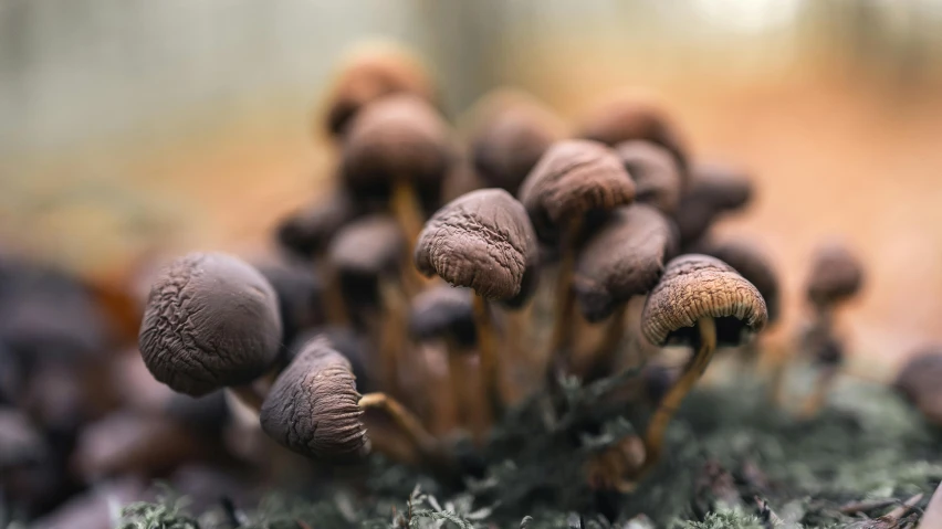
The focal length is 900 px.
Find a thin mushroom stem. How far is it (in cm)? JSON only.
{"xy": [679, 392], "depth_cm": 14.6}
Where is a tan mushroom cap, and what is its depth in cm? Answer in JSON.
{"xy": [702, 300], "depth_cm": 12.6}
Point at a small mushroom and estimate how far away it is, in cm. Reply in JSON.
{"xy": [481, 262], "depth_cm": 12.7}
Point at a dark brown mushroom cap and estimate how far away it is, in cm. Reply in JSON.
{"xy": [209, 324], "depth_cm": 13.4}
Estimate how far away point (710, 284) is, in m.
0.127
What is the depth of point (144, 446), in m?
0.196
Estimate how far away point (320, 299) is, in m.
0.193
